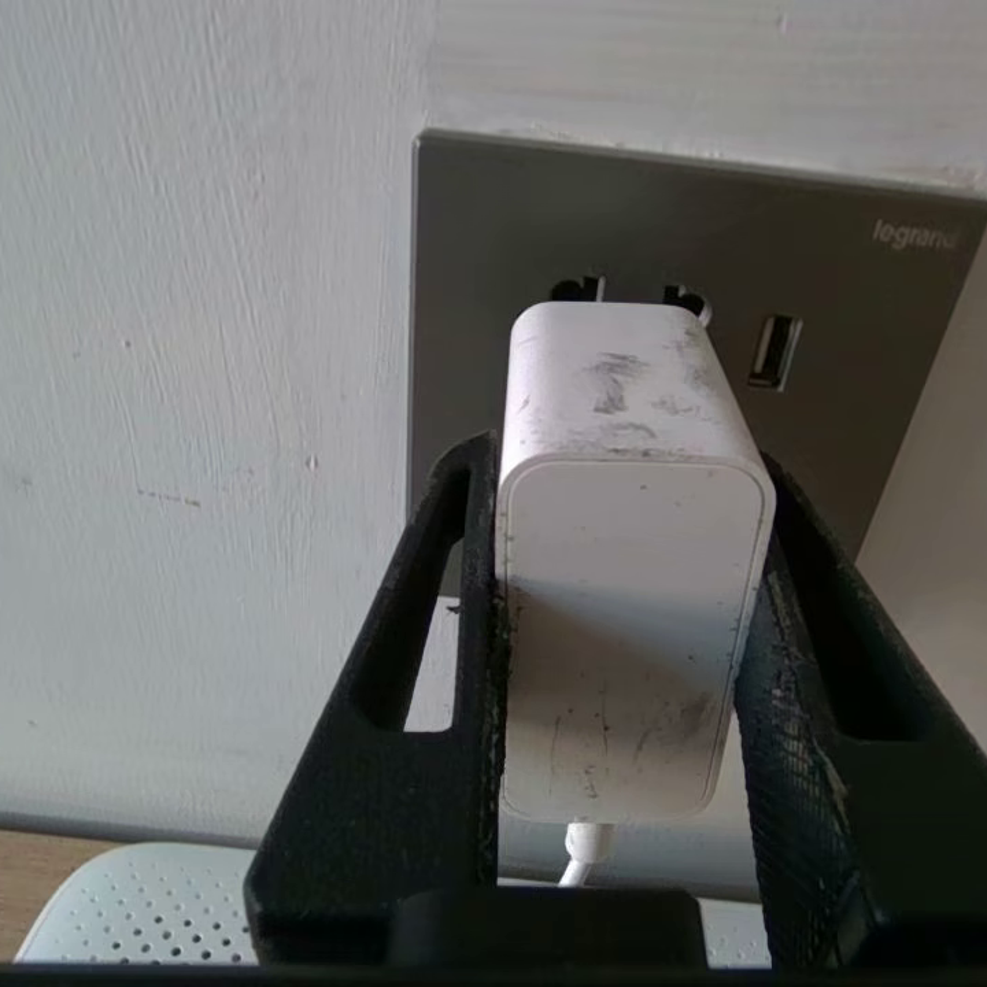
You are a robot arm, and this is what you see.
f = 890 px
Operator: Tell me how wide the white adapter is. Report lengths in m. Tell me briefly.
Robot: 0.028m or so.
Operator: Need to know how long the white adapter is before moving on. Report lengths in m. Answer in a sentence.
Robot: It measures roughly 0.069m.
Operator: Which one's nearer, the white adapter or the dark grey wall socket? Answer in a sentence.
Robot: The white adapter is closer to the camera.
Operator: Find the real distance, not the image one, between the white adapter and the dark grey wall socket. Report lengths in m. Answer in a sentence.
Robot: My estimate is 0.073m.
